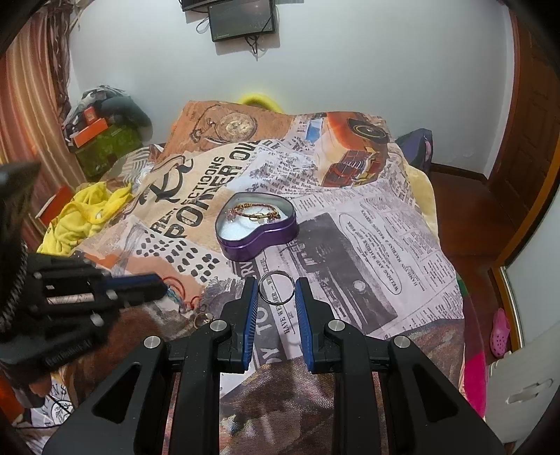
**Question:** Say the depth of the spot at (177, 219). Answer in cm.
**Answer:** 30.1

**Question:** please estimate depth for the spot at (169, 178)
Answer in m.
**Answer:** 0.370

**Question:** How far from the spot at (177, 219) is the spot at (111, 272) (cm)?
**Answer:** 13.0

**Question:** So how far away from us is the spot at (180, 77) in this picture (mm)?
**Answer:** 1141

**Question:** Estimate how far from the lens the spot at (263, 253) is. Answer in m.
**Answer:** 0.258

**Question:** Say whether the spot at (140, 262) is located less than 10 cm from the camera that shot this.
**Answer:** No.

